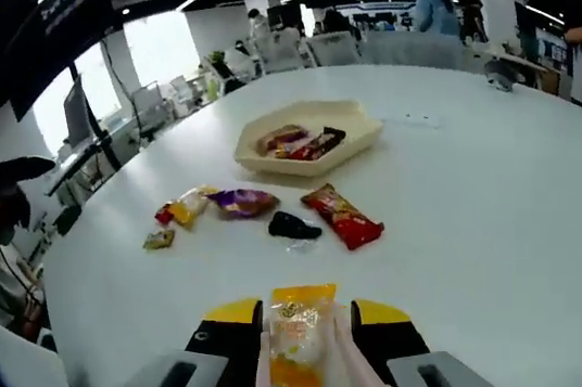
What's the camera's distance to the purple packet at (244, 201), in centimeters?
Around 22.7 cm.
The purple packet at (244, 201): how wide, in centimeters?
Around 3.0 cm.
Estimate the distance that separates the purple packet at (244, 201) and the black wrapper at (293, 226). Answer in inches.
Around 2.3 in.
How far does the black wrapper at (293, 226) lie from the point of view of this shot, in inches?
Around 8.2 in.
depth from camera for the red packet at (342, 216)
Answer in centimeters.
Around 19.7 cm.
